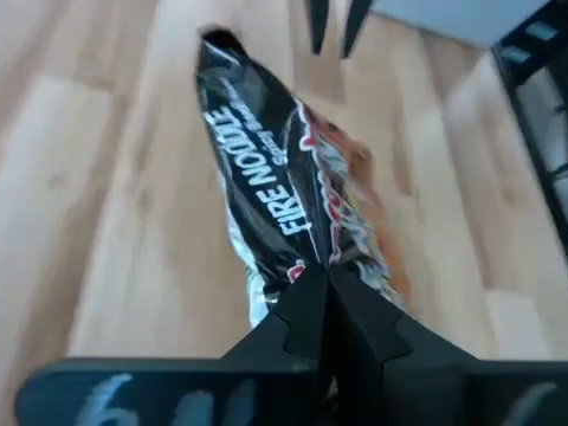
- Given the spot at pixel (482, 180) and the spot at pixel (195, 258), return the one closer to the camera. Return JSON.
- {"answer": "spot at pixel (195, 258)"}
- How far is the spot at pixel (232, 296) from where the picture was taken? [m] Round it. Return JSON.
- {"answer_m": 0.17}
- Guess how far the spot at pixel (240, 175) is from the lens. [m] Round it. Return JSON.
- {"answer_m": 0.13}
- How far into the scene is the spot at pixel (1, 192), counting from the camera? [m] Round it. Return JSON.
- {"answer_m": 0.16}
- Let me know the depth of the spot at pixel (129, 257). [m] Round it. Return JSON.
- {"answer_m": 0.17}
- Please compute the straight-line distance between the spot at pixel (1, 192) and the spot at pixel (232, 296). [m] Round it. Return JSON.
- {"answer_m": 0.10}
